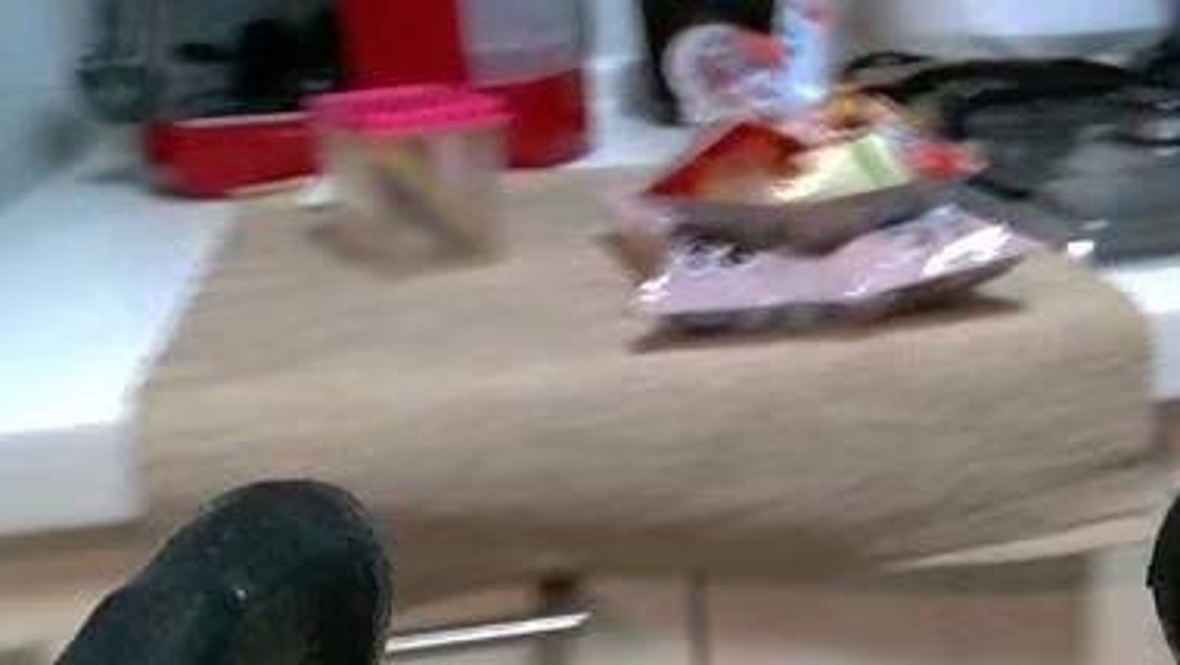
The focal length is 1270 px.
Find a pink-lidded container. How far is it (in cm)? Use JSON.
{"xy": [411, 156], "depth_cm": 52.5}
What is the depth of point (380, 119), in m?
0.524
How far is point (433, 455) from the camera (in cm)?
40.1
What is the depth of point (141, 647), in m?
0.070
